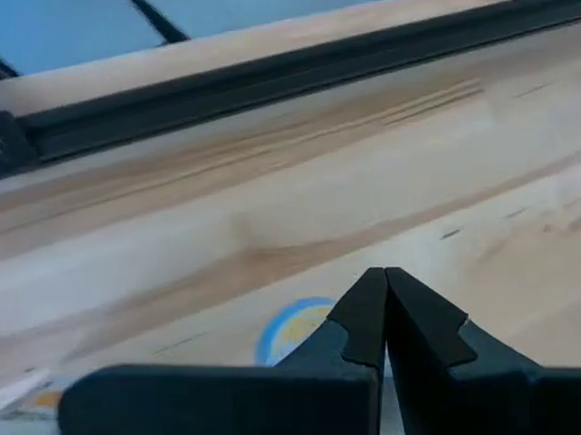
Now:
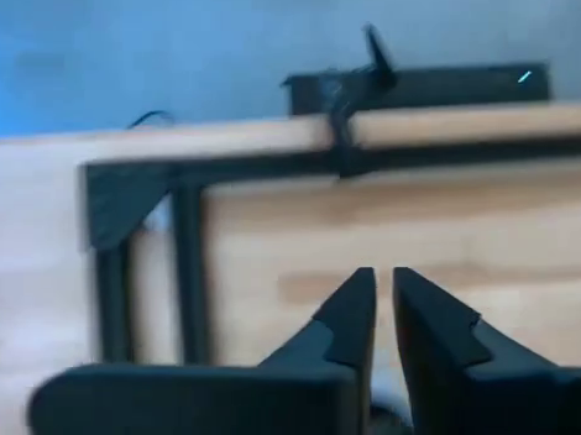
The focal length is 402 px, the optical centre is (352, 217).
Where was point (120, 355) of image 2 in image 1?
out of view
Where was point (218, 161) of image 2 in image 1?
out of view
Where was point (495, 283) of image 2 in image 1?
[297, 269]
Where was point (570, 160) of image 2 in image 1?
[351, 82]
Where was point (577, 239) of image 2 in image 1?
[389, 180]
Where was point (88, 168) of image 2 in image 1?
out of view
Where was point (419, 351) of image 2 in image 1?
on the gripper
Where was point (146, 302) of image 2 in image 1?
out of view
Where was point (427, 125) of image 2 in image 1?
[125, 75]
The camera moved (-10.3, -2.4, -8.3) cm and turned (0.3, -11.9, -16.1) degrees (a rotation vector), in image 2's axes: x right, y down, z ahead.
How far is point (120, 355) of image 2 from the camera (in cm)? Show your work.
Same point in image 1: out of view, so can't triangulate
Depth ≈ 28.0 cm
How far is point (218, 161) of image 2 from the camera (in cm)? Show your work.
Same point in image 1: out of view, so can't triangulate
Depth ≈ 28.3 cm
